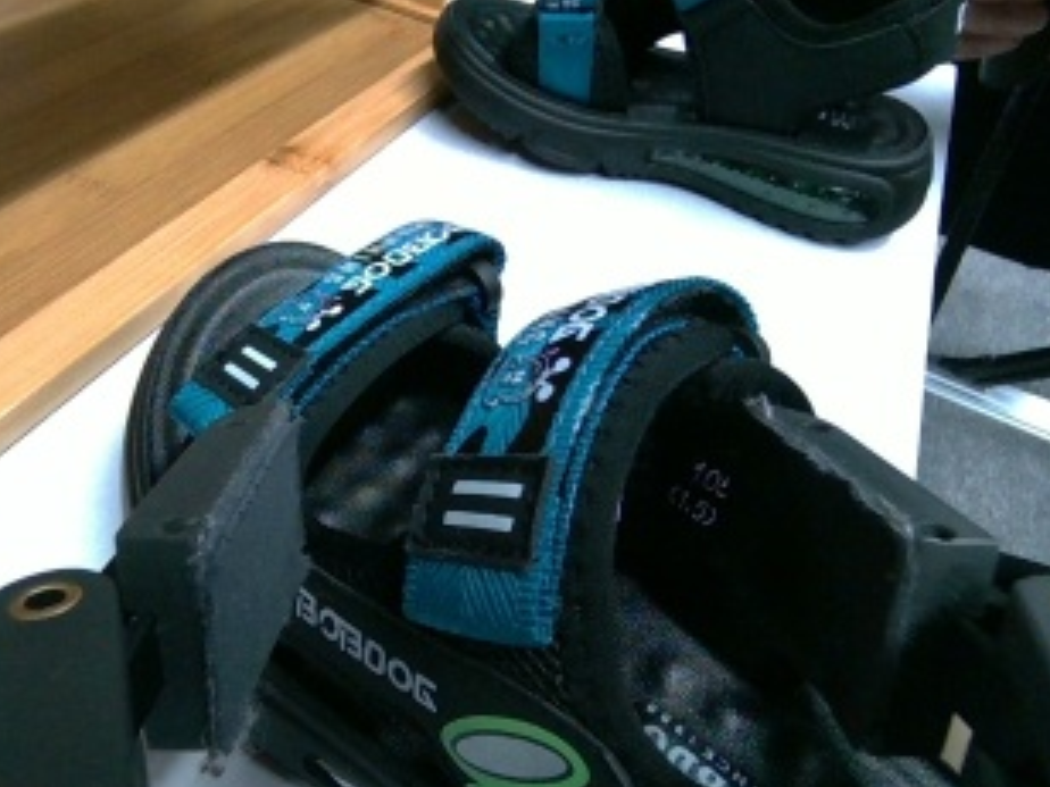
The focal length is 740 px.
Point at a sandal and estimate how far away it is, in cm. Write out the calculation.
Position in the image: (755, 120)
Endpoints: (478, 117), (918, 117)
Size in the image = 918 - 478 = 440 px
True size ≈ 16.7 cm
Depth = focal length × true size / size in the image = 740 × 16.7 / 440 = 28.1 cm
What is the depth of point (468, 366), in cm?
13.7
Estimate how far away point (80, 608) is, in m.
0.064
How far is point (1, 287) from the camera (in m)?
0.199
